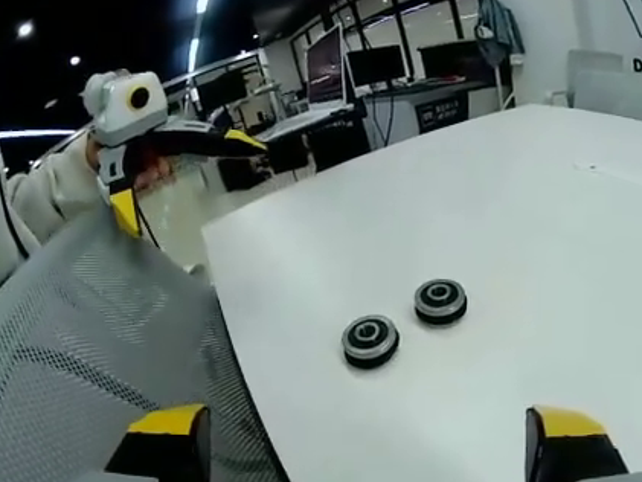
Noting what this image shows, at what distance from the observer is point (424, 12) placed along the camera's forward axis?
10.161 feet

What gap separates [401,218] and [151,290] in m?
0.319

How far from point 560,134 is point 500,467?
743 mm

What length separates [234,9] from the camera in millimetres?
3604

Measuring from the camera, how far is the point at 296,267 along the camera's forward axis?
1.287ft

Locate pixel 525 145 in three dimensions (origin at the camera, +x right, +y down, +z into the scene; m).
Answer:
(0.416, -0.206, 0.554)

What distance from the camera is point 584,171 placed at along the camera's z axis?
0.391m

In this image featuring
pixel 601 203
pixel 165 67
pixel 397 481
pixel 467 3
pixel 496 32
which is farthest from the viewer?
pixel 165 67

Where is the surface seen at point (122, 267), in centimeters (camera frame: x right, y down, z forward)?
(-20.4, 2.4, 28.7)

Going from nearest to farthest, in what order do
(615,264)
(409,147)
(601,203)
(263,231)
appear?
(615,264), (601,203), (263,231), (409,147)

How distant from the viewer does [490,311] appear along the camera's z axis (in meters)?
0.233

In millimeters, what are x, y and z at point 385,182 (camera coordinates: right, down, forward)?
(112, -105, 559)

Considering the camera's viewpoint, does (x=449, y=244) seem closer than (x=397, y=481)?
No

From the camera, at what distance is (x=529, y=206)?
0.351 m

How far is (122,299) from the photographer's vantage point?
256mm

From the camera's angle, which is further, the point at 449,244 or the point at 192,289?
the point at 192,289

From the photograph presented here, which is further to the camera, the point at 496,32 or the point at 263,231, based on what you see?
the point at 496,32

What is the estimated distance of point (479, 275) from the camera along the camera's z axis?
0.276 m

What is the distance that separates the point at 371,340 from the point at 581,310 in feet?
0.578

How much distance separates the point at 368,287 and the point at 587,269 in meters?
0.222

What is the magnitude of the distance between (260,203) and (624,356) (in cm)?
64.5

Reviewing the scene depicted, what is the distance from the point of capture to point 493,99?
216.6 centimetres

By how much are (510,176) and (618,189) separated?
0.183 metres
